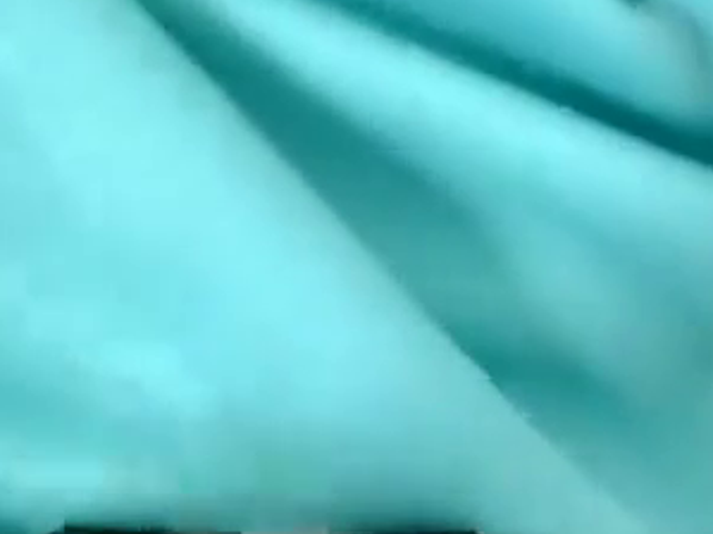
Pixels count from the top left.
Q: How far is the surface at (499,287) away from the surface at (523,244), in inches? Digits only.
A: 0.3
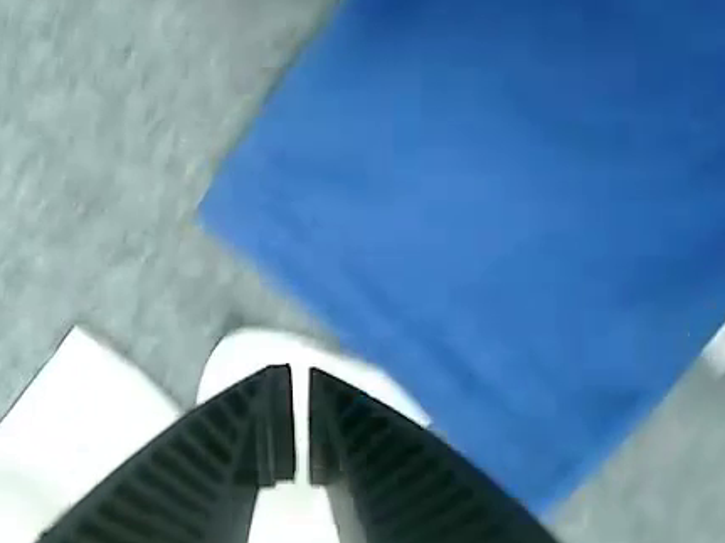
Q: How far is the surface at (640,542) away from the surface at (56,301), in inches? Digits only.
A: 8.6
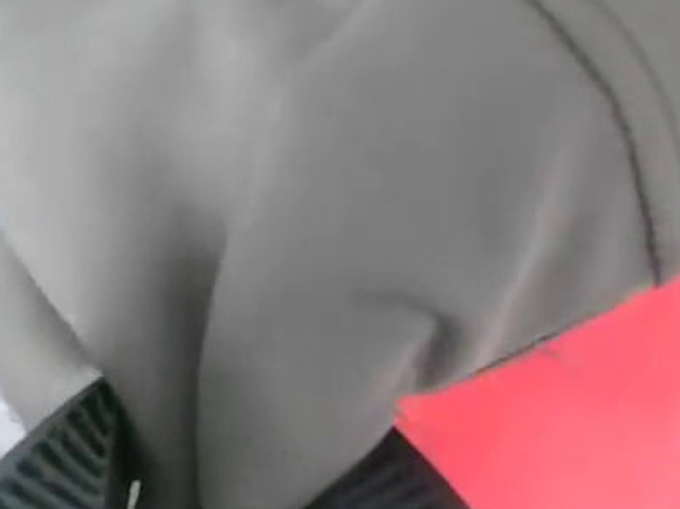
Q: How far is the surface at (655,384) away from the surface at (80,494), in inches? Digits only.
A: 7.3
